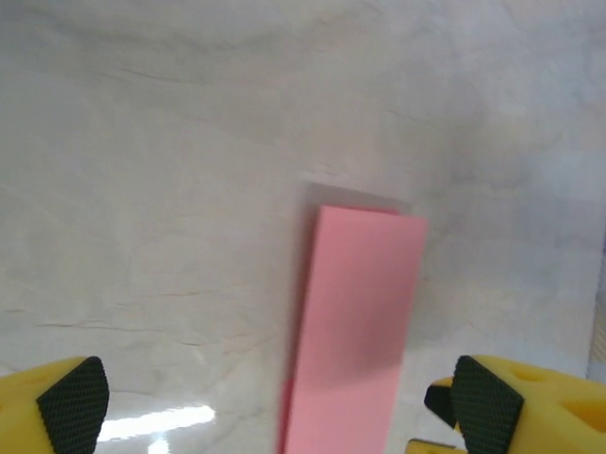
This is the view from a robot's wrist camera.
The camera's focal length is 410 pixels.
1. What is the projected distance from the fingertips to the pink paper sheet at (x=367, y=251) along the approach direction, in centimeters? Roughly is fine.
15 cm
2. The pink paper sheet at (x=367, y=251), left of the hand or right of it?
right
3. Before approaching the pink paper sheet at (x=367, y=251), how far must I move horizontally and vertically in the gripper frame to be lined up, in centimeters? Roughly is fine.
6 cm right and 5 cm down
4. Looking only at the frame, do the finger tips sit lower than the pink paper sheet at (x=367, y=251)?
yes
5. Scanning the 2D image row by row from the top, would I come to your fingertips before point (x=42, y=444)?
yes
